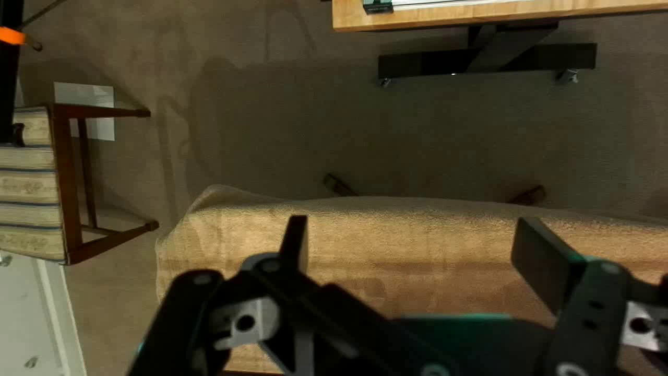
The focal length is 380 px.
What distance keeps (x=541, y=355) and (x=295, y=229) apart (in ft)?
0.289

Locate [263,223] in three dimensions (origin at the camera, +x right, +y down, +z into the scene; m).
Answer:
(-0.126, 0.059, 0.661)

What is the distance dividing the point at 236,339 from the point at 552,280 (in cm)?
10.6

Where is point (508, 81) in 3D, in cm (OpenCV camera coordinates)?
(55.2, -34.7, 122.9)

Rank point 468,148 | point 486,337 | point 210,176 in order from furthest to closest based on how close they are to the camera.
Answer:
point 210,176
point 468,148
point 486,337

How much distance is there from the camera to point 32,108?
1121mm

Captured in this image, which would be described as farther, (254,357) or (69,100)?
(69,100)

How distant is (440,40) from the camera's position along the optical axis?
1.246 m

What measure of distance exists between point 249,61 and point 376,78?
0.473 m

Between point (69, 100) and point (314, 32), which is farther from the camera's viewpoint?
point (69, 100)

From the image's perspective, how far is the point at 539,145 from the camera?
48.86 inches

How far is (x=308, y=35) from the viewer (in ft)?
4.420

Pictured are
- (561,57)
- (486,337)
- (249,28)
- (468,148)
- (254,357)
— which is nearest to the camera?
(486,337)

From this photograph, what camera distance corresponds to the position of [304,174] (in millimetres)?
1435

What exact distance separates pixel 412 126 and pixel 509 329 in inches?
50.09

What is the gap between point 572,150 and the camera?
122.3 centimetres

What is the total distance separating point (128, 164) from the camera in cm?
158.9

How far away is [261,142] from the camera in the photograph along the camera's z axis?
57.17 inches

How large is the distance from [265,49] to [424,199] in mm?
987

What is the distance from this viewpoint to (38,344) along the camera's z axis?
64.66 inches

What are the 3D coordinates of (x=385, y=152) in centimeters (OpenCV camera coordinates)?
(17.4, -13.2, 135.5)

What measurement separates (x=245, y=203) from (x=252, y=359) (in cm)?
29.2

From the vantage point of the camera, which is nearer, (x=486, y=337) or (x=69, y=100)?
(x=486, y=337)
